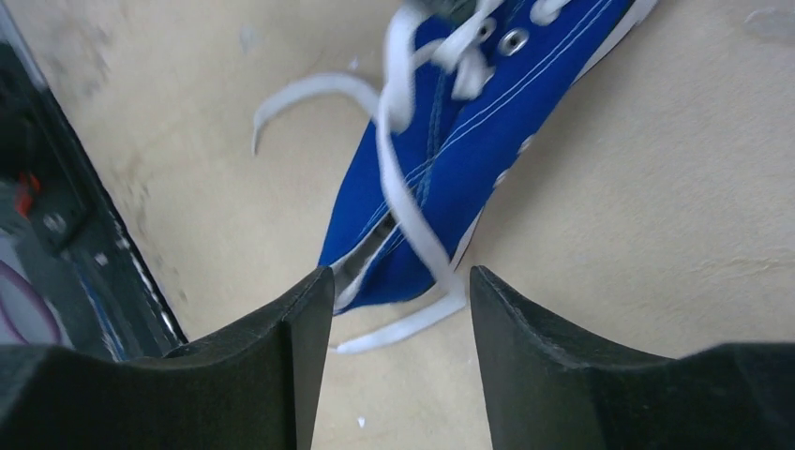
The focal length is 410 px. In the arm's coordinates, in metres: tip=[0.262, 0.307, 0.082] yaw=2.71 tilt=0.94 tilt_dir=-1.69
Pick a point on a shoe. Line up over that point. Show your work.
Shoe: at (478, 79)
Where the gripper would land: (422, 267)
Error right in the picture ~ 0.025 m
Error up in the picture ~ 0.072 m
Picture right, in the arm's axes = (cos(yaw), sin(yaw)) = (cos(2.71), sin(2.71)) = (-0.908, 0.418)
Picture up, in the arm's axes = (-sin(yaw), cos(yaw)) = (-0.418, -0.908)
Move = error right * picture right + error up * picture up = 0.025 * (-0.908, 0.418) + 0.072 * (-0.418, -0.908) = (-0.053, -0.055) m
New position = tip + move = (0.262, 0.307) + (-0.053, -0.055) = (0.209, 0.252) m
Distance to move = sqrt((-0.053)**2 + (-0.055)**2) = 0.076 m
Lined up before moving (within 0.02 m)? 0.076 >= 0.02, so no
